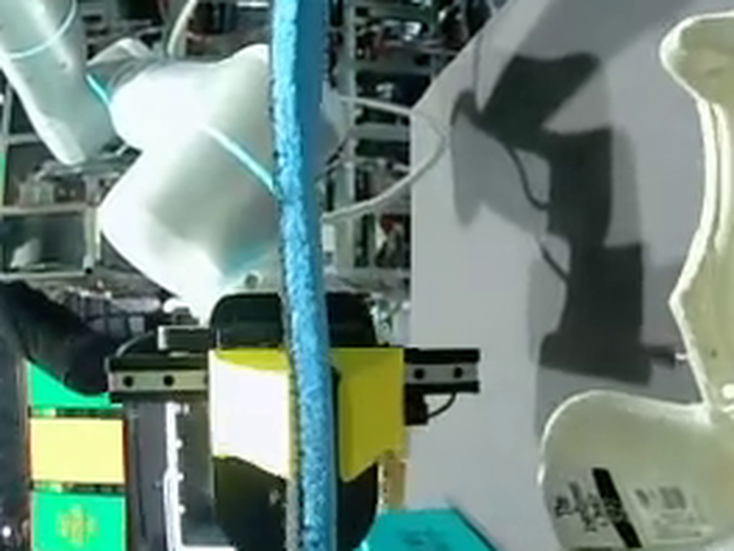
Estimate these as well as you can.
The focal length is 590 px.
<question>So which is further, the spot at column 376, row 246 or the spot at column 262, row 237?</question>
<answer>The spot at column 376, row 246, by depth.</answer>
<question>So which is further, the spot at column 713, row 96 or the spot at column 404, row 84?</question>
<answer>The spot at column 404, row 84, by depth.</answer>
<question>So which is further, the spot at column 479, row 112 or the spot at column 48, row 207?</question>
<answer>The spot at column 48, row 207, by depth.</answer>
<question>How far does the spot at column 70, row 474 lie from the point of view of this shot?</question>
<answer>The depth is 615 cm.</answer>
